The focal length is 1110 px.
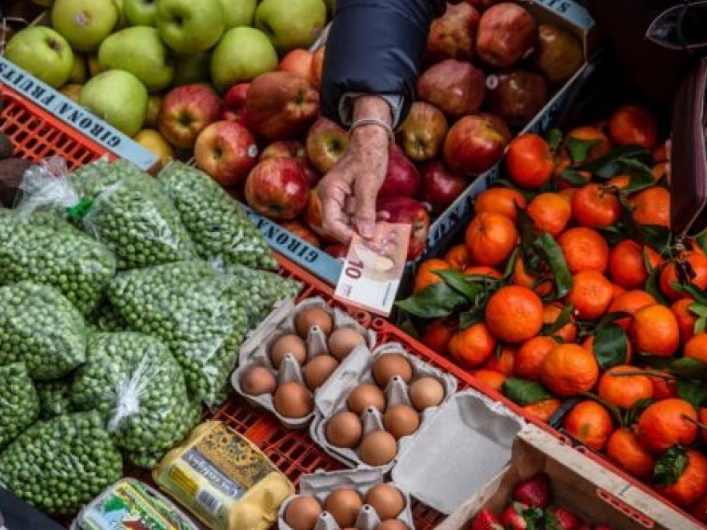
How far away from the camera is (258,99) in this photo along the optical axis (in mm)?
3369

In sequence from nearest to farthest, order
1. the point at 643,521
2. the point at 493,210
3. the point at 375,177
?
the point at 643,521 → the point at 375,177 → the point at 493,210

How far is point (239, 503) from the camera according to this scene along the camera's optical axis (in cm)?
243

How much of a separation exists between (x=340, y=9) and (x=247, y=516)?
1312 mm

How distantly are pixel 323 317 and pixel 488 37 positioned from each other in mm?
1213

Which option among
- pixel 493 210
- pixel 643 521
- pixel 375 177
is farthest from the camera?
pixel 493 210

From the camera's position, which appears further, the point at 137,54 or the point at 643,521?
the point at 137,54

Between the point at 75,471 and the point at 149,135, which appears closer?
the point at 75,471

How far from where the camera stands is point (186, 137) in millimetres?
3563

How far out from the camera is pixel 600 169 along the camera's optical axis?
3329 millimetres

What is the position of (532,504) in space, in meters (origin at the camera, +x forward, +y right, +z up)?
(2.39, 0.39, -0.52)

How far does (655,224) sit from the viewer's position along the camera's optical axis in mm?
3115

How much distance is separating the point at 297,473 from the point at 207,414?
27cm

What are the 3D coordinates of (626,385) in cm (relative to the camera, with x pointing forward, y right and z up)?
(280, 69, -30)

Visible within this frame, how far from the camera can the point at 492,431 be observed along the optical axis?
8.77 feet

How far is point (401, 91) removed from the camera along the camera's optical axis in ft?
9.12

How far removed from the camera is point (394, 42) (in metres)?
2.79

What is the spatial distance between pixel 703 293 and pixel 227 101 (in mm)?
1600

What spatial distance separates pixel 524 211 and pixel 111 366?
1306 millimetres

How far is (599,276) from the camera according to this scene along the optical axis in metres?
3.05

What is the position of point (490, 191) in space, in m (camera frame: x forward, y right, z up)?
(3.28, 0.41, 0.22)

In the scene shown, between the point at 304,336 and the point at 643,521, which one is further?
the point at 304,336

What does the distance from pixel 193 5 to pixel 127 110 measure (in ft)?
1.30
